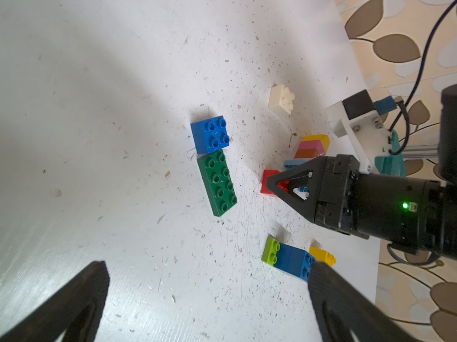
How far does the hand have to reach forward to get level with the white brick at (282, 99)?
0.235 m
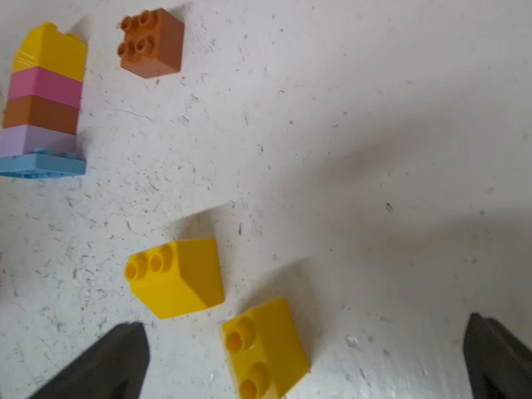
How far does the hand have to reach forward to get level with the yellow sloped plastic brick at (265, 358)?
0.019 m
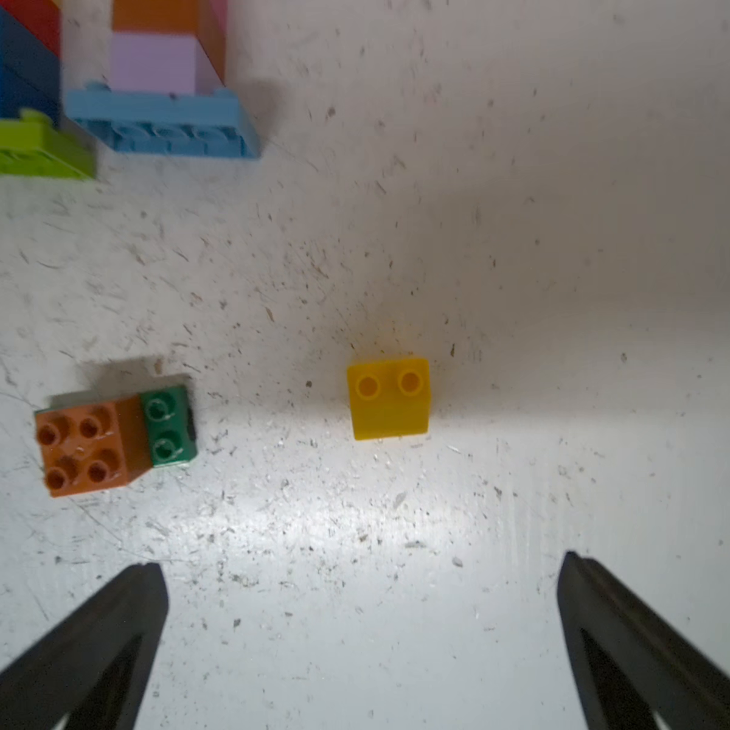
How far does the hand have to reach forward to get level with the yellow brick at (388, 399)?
0.071 m
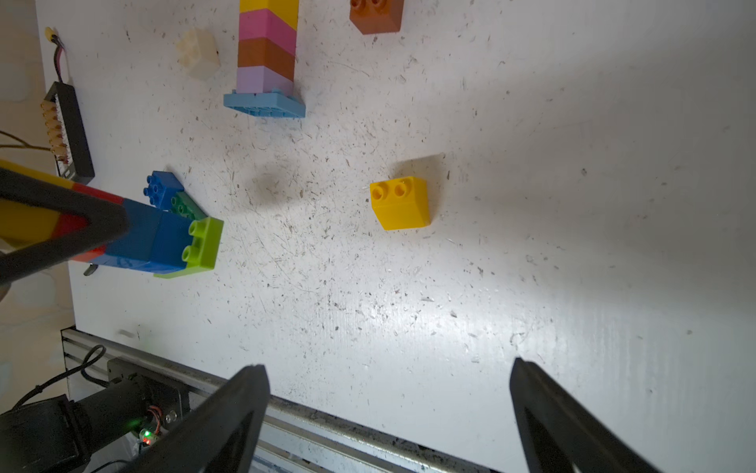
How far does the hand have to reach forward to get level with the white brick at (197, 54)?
0.246 m
